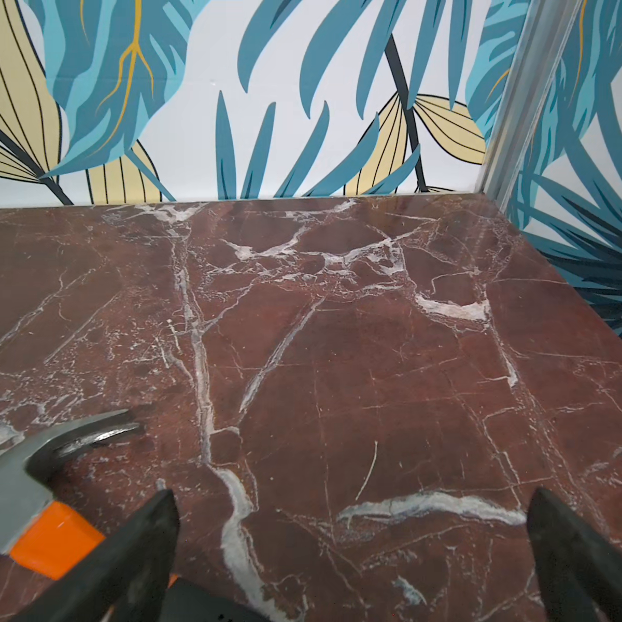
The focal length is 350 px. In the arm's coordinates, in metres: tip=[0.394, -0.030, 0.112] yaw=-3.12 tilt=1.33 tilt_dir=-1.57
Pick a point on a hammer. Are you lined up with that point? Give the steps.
Hammer: at (4, 514)
Going straight down, the gripper lands at: (337, 602)
Offset right in the picture ≈ -0.153 m
Offset up in the picture ≈ 0.023 m
Picture right, in the arm's axes = (cos(yaw), sin(yaw)) = (cos(-3.12), sin(-3.12)) = (-1.000, -0.022)
Picture up, in the arm's axes = (-sin(yaw), cos(yaw)) = (0.022, -1.000)
Move = offset right × picture right + offset up × picture up = -0.153 × (-1.000, -0.022) + 0.023 × (0.022, -1.000) = (0.154, -0.020) m
Target = tip + move = (0.394, -0.030) + (0.154, -0.020) = (0.548, -0.050) m
Distance to move = √(0.154² + (-0.020)²) = 0.155 m
Lined up (within 0.02 m)? 0.155 ≥ 0.02, so no
